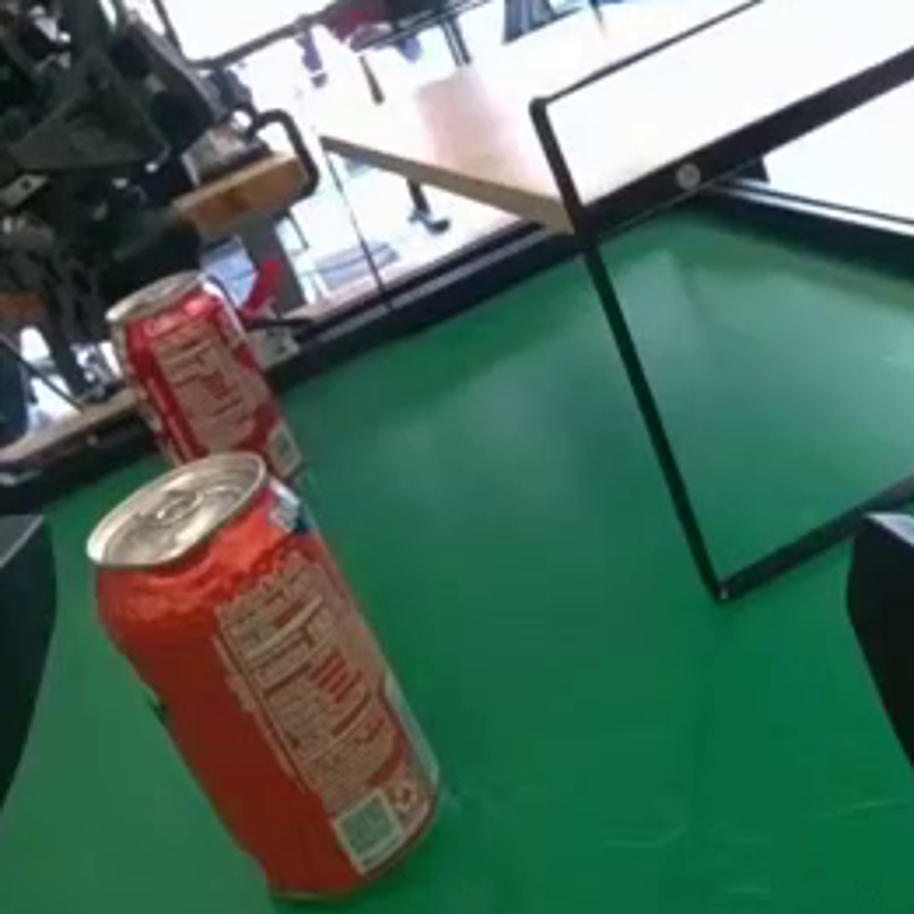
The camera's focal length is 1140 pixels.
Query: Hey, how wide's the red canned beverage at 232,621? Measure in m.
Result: 0.06 m
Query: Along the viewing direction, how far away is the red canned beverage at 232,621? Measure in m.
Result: 0.30 m
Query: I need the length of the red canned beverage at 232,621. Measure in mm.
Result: 132 mm
